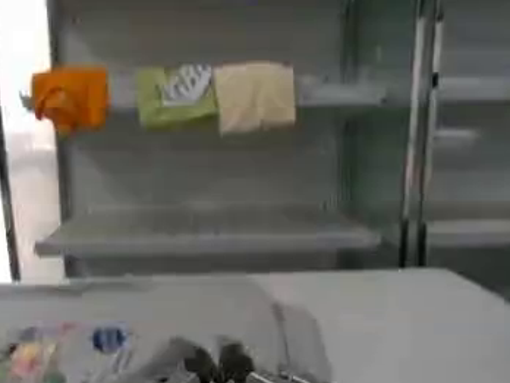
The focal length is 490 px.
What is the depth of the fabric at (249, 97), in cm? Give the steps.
True size ~ 18.8 cm
Endpoints: (217, 101), (295, 92)
Size in pixels = sqrt((295 - 217)**2 + (101 - 92)**2) = 79 px
Distance from the camera = focal length * true size / size in pixels = 490 * 18.8 / 79 = 116.6 cm
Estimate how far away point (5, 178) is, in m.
1.112
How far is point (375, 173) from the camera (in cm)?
132.1
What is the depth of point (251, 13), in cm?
149.2
